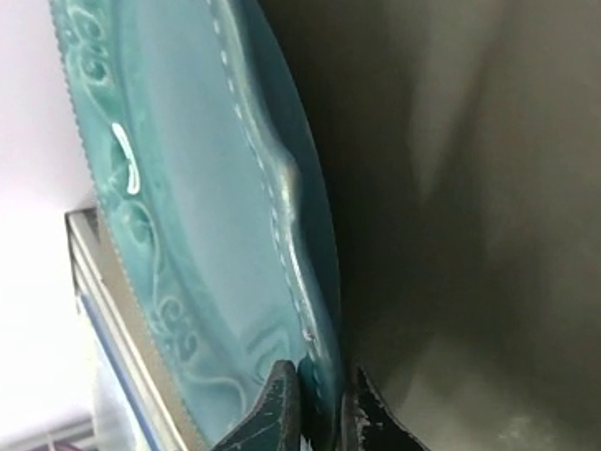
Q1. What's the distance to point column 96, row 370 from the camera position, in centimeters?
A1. Point column 96, row 370 sits about 55.9cm away.

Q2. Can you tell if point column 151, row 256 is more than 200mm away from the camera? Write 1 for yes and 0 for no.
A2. 1

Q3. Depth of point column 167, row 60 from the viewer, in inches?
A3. 7.9in or so.

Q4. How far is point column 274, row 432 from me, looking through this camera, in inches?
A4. It's 3.8in away.

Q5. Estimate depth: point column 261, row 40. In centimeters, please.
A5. Around 12.4cm.

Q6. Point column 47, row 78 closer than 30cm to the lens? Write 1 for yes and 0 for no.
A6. 0

